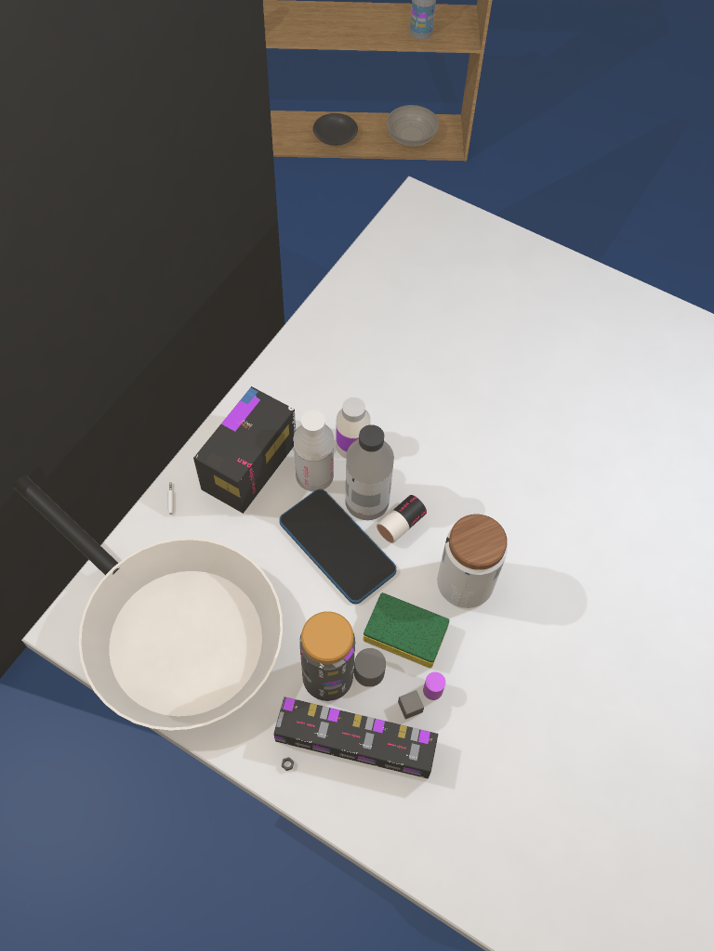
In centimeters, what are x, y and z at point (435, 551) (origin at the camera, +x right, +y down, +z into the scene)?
(10.2, 9.8, 124.1)

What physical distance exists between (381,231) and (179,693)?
787 millimetres

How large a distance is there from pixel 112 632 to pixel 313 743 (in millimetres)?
288

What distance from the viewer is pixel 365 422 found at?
1.247 m

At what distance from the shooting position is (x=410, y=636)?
1154mm

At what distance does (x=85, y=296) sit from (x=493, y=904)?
3.299ft

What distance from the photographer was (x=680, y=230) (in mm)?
2383

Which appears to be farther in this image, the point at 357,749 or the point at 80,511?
the point at 80,511

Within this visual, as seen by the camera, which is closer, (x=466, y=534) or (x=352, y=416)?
(x=466, y=534)

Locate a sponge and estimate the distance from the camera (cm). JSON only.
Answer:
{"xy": [405, 630], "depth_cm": 115.8}

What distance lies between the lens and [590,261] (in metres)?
1.492

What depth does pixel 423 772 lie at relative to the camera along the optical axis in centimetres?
107.6

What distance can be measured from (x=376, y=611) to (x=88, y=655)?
0.344 m

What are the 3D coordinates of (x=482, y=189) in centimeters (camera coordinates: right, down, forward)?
(32.1, -72.8, 243.7)

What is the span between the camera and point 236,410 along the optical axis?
123.9 cm

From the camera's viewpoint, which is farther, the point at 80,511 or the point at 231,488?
the point at 80,511

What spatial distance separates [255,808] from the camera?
1682 millimetres

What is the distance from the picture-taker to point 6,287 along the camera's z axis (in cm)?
127.1
